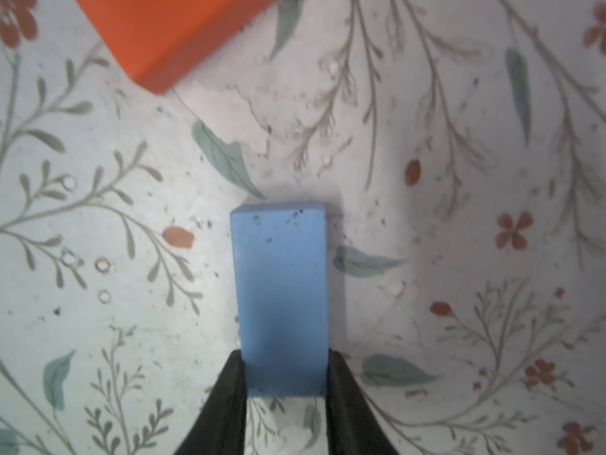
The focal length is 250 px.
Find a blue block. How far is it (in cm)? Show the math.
Position in the image: (278, 232)
Endpoints: (237, 301), (327, 299)
Apparent size = sqrt((327 - 237)^2 + (301 - 299)^2) = 90 px
Actual size: about 2.8 cm
Distance = focal length * actual size / apparent size = 250 * 2.8 / 90 = 7.8 cm
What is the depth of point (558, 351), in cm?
9.9
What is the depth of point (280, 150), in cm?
8.6
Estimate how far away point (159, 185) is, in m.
0.088
